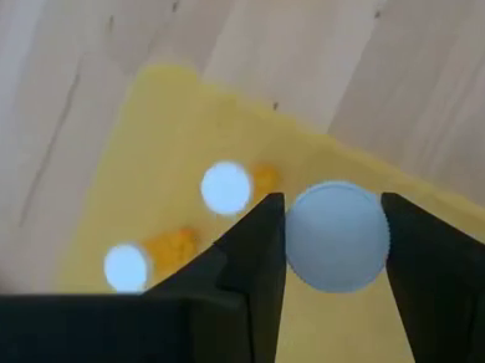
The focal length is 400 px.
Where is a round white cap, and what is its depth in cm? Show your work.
Pixel: (228, 184)
Endpoints: (208, 207), (245, 170)
Size in pixels = √((245 − 208)² + (207 − 170)²) = 52 px
Real size ≈ 2.7 cm
Depth = focal length × real size / size in pixels = 400 × 2.7 / 52 = 20.8 cm
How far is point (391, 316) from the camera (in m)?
0.243
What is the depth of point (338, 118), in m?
0.252
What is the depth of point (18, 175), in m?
0.303
